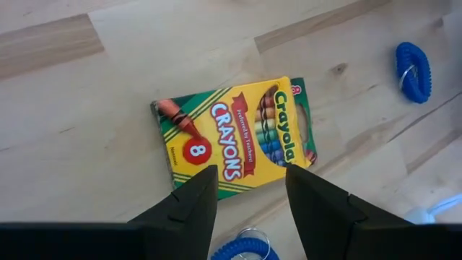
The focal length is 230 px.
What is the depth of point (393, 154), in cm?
22.4
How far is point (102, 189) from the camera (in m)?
0.137
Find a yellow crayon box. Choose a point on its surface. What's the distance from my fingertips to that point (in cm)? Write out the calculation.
Where the fingertips would meet: at (254, 173), depth ≈ 11.0 cm
Yellow crayon box: at (234, 137), depth ≈ 15.4 cm
Forward = object depth - fingertip depth = 15.4 - 11.0 = 4.4 cm
Right of the fingertips ≈ -0.9 cm
Down from the fingertips ≈ -1.5 cm
Straight-line distance = sqrt(forward^2 + right^2 + down^2) = sqrt(4.4^2 + (-0.9)^2 + (-1.5)^2) = 4.7 cm
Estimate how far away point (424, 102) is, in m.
0.225
